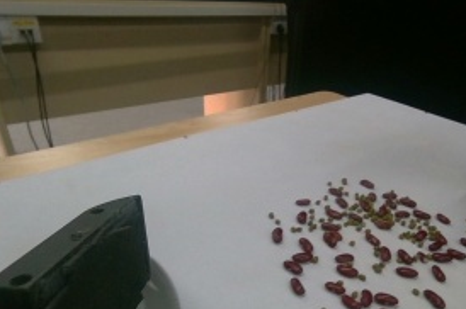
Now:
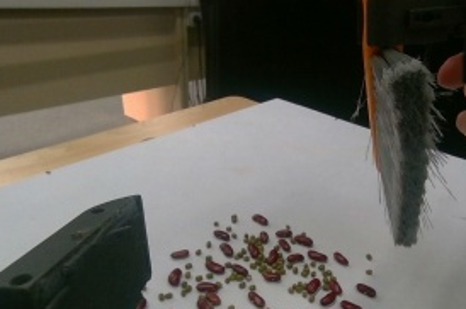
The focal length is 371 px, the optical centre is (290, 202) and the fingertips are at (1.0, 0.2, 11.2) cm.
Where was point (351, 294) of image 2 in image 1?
[454, 245]
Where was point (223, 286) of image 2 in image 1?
[342, 227]
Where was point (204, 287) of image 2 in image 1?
[328, 226]
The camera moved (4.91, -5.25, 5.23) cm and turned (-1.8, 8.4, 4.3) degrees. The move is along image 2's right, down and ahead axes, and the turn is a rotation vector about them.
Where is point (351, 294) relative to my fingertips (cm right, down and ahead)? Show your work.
Match in image 1: (454, 245)
Lens distortion: small
With the camera's turn undone = (454, 245) rotated by (1.8, -8.4, -4.3) degrees = (394, 222)
Shift in y = 222 - 294 = -72 px
Pixels from centre = 222 - 202 = 20 px
Depth = (focal length * move down - pixels from centre * move ahead) / shift = (371 * (-5.25) - 20 * 5.23) / (-72) = (-1947.75 - 104.6) / (-72) = -2052.35 / (-72) = 28.5 cm
Right of the camera = (x - centre x) * depth / focal length = (351 - 290) * 28.5 / 371 = 4.7 cm
Down from the camera = (y - centre y) * depth / focal length = (294 - 202) * 28.5 / 371 = 7.1 cm
From the fingertips = (right, down, depth) - fingertips = (4.7, 7.1, 28.5) - (1.0, 0.2, 11.2) = (3.7, 6.9, 17.3) cm
Between the fingers? no
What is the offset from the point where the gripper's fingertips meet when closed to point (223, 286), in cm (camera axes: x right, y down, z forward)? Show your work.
Match in image 1: (342, 227)
Lens distortion: small
With the camera's turn undone = (342, 227) rotated by (1.8, -8.4, -4.3) degrees = (289, 213)
Shift in y = 213 - 286 = -73 px
Pixels from centre = 213 - 202 = 11 px
Depth = (focal length * move down - pixels from centre * move ahead) / shift = (371 * (-5.25) - 11 * 5.23) / (-73) = (-1947.75 - 57.53) / (-73) = -2005.28 / (-73) = 27.5 cm
Right of the camera = (x - centre x) * depth / focal length = (223 - 290) * 27.5 / 371 = -5.0 cm
Down from the camera = (y - centre y) * depth / focal length = (286 - 202) * 27.5 / 371 = 6.2 cm
From the fingertips = (right, down, depth) - fingertips = (-5.0, 6.2, 27.5) - (1.0, 0.2, 11.2) = (-6.0, 6.0, 16.3) cm
Between the fingers? no
